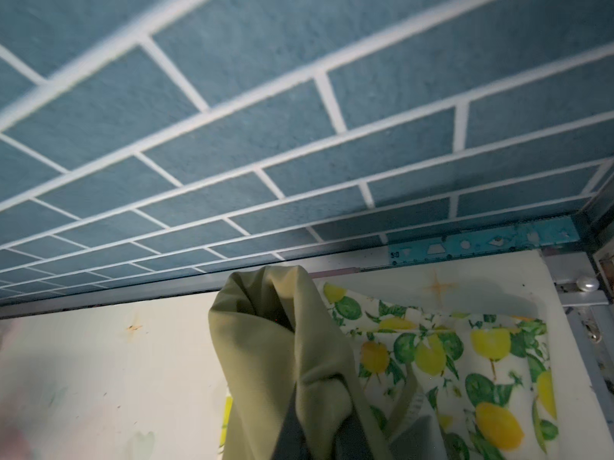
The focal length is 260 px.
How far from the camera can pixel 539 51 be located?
10.8 centimetres

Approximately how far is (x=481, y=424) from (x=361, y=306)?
0.10 meters

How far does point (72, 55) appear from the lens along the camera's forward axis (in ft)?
0.39

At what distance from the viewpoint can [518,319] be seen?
16.8 cm

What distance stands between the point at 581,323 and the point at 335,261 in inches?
7.84

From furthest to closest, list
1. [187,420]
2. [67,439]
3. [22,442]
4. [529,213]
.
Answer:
1. [22,442]
2. [67,439]
3. [187,420]
4. [529,213]

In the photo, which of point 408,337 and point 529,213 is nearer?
point 408,337

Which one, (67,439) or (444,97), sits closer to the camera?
(444,97)

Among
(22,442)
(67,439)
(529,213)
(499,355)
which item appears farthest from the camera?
(22,442)

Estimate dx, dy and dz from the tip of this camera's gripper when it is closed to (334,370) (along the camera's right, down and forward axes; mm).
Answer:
(6, -10, -8)

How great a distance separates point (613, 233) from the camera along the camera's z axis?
18.6cm

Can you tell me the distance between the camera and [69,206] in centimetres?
22.6

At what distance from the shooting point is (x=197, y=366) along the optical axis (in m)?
0.28

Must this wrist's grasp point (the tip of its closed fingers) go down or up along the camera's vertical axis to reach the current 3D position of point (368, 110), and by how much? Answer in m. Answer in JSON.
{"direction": "up", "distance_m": 0.112}

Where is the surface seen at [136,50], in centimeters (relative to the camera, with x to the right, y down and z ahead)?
(-7.2, -7.1, 11.7)

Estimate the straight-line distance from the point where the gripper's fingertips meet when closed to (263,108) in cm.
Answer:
12.4

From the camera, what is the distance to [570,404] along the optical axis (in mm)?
154

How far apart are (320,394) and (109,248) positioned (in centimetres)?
32.1

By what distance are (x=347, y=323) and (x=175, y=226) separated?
179mm

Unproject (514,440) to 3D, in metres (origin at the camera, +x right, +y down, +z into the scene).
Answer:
(0.111, 0.106, 0.130)

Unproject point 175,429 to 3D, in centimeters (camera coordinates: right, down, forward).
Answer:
(-13.4, 19.2, 26.4)

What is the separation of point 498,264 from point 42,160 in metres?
0.34

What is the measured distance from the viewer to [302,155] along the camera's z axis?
0.541 ft

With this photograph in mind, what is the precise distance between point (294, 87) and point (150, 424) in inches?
13.49

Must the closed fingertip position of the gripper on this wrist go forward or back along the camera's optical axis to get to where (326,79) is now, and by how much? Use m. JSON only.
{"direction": "forward", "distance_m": 0.031}

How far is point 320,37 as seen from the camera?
109mm

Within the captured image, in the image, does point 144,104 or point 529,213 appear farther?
point 529,213
